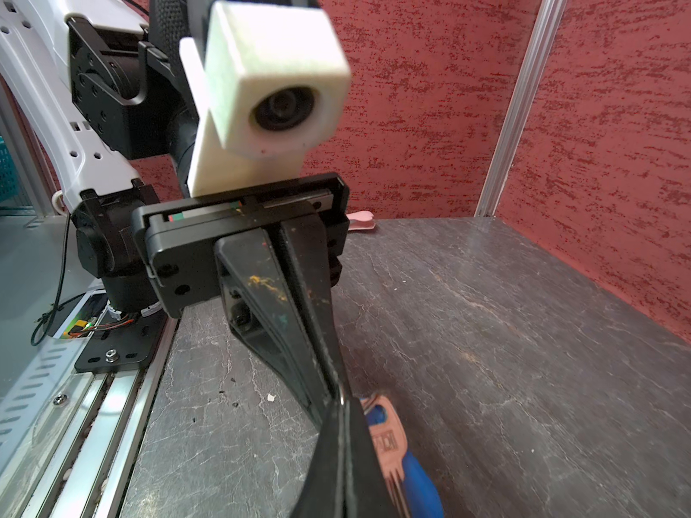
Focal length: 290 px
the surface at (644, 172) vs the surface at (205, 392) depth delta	196 millimetres
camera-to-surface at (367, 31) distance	562 millimetres
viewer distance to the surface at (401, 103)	645 millimetres
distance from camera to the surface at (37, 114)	270 millimetres
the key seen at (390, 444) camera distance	99 millimetres
